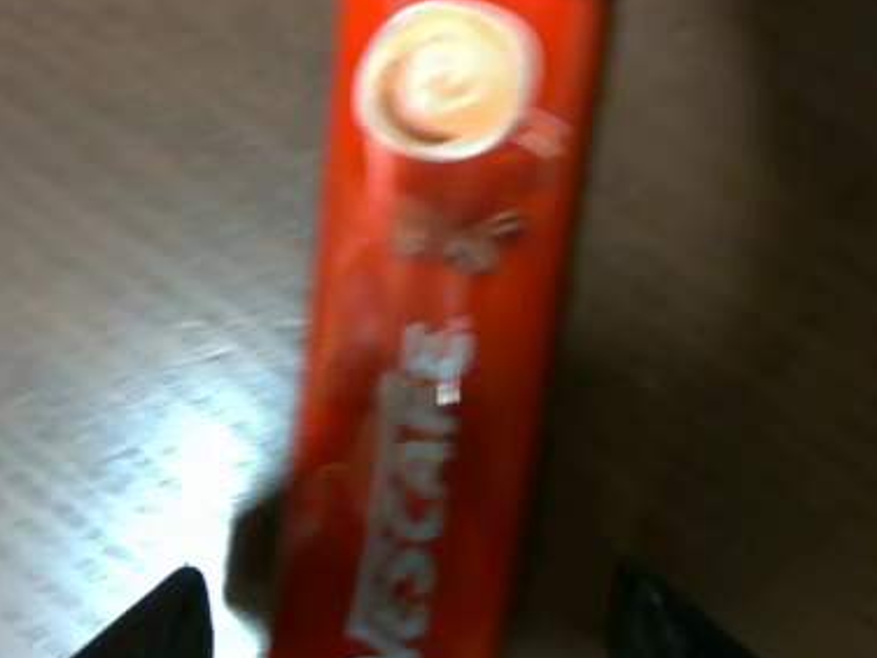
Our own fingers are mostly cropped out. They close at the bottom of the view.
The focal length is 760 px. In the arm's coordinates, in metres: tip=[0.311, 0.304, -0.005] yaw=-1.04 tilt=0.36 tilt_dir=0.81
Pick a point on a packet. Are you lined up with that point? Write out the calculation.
Packet: at (469, 12)
Going straight down, the gripper lands at: (397, 633)
Error right in the image ~ 0.008 m
Error up in the image ~ 0.072 m
Image right, in the arm's axes = (cos(yaw), sin(yaw)) = (cos(-1.04), sin(-1.04)) = (0.506, -0.862)
Image up, in the arm's axes = (-sin(yaw), cos(yaw)) = (0.862, 0.506)
Move = error right * image right + error up * image up = 0.008 * (0.506, -0.862) + 0.072 * (0.862, 0.506) = (0.066, 0.030) m
Target = tip + move = (0.311, 0.304) + (0.066, 0.030) = (0.377, 0.334) m
Length of the move = sqrt(0.066**2 + 0.030**2) = 0.072 m
Lined up (within 0.02 m)? 0.072 >= 0.02, so no
